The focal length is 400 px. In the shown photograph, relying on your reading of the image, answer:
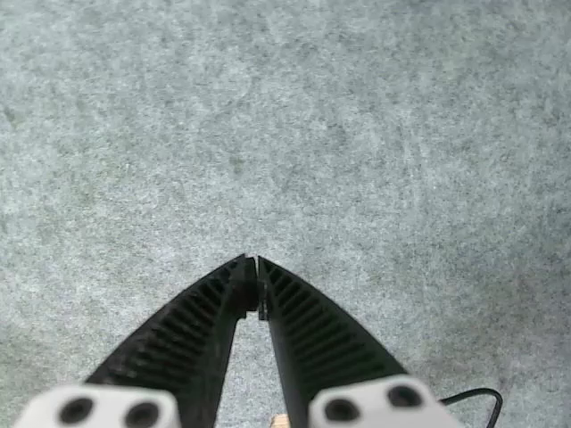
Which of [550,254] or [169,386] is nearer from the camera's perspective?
[169,386]

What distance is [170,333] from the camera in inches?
3.75

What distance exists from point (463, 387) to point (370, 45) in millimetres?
216

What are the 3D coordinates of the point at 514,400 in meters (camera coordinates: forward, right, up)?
(0.261, 0.151, -0.123)

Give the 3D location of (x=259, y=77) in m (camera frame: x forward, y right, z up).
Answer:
(0.204, -0.011, 0.066)

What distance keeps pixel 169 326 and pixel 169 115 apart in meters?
0.145

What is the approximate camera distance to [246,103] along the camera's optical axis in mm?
209

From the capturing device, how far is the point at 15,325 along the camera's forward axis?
0.913ft

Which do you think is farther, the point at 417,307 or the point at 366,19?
the point at 417,307

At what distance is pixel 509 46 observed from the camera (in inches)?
7.35

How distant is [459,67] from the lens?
192mm

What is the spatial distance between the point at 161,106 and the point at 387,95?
0.117 meters

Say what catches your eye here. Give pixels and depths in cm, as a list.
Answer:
- grey felt-like cover (357, 106): 20.4 cm

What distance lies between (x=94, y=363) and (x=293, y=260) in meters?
0.163

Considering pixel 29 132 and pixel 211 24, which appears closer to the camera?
pixel 211 24

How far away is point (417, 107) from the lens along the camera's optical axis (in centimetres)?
20.1

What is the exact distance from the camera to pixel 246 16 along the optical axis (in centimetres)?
19.4

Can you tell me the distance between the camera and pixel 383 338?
0.252 metres
